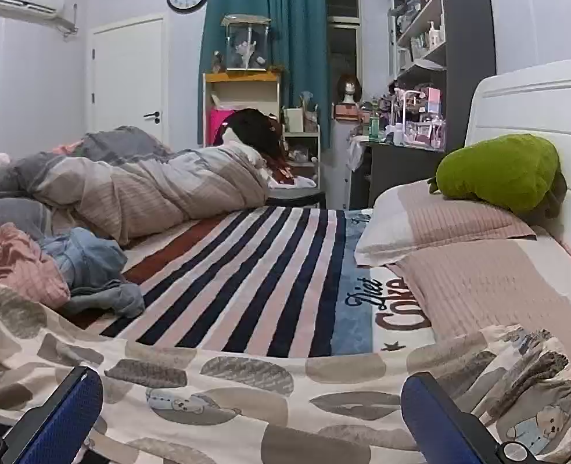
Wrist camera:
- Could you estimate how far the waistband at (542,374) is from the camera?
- 27.7 cm
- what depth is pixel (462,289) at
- 56.9 cm
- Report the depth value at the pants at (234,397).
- 37.3 cm
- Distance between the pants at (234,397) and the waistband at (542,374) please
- 34.5 cm
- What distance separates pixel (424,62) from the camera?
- 163.0 cm
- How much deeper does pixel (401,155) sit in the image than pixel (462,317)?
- 98.6 cm
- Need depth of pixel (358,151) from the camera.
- 187.9 cm
